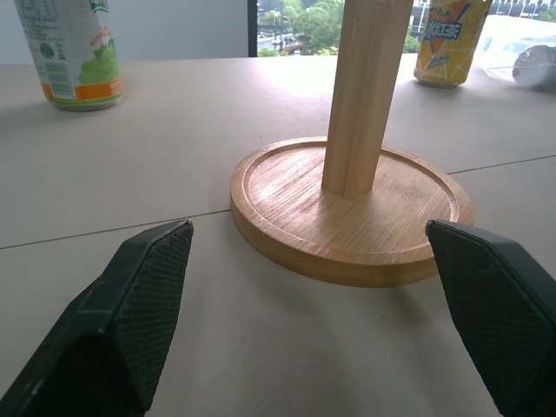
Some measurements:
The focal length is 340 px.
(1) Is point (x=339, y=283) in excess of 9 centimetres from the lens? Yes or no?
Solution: Yes.
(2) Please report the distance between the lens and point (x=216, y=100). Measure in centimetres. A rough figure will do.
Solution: 34 centimetres.
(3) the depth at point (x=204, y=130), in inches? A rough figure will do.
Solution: 11 inches.
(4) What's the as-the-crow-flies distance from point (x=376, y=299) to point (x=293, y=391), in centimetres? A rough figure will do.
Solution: 5 centimetres.
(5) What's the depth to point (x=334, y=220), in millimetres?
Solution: 156 millimetres.
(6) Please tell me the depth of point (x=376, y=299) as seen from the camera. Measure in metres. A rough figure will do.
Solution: 0.13 metres.
